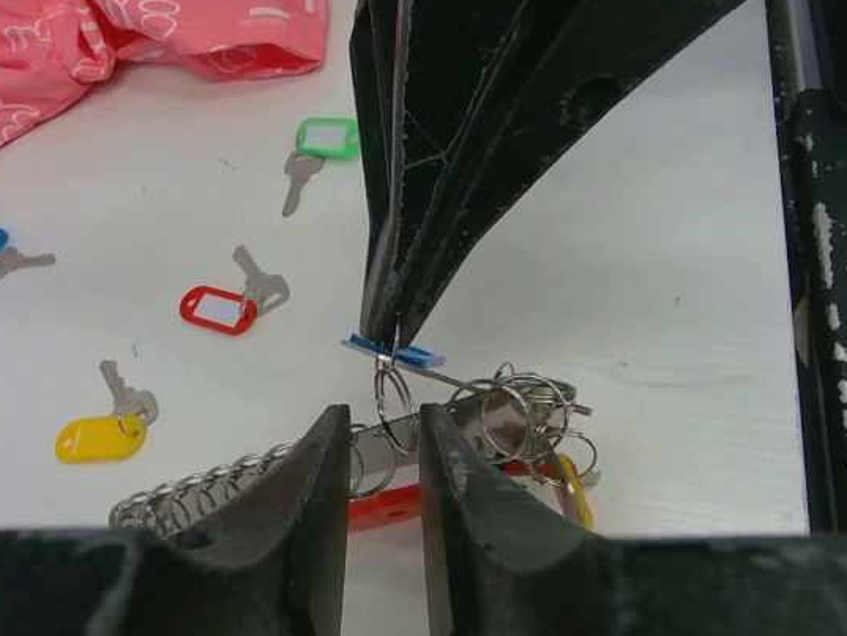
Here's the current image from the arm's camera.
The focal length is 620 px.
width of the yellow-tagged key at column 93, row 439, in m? ~0.022 m
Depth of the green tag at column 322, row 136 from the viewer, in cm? ~36.4 cm
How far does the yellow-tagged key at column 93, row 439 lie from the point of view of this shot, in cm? ~29.4 cm
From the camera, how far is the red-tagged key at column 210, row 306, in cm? ~32.4 cm
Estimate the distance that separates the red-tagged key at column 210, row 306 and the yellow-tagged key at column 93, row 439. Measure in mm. ~86 mm
